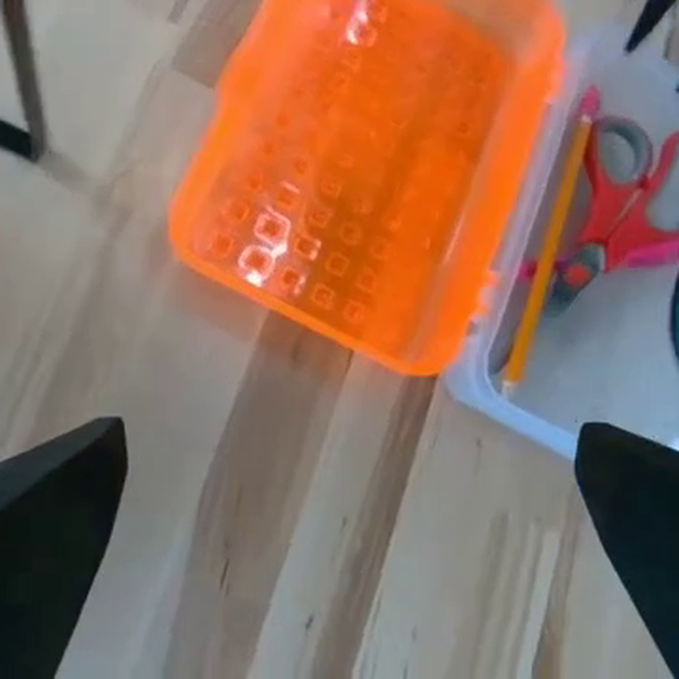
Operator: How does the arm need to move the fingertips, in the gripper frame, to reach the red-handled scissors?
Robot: Right by 15.7 cm, up by 0.0 cm and forward by 22.3 cm
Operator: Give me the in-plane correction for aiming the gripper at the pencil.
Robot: Right by 14.5 cm and up by 6.3 cm
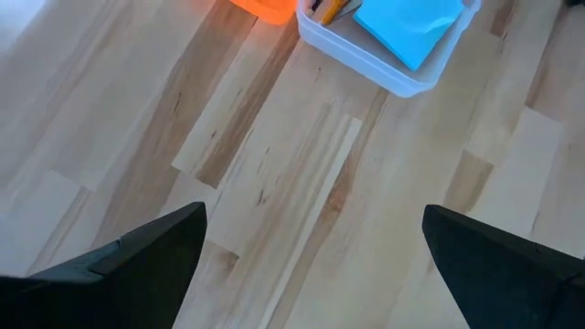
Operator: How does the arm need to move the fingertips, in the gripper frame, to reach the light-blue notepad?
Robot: Right by 9.2 cm, up by 8.7 cm and forward by 20.0 cm
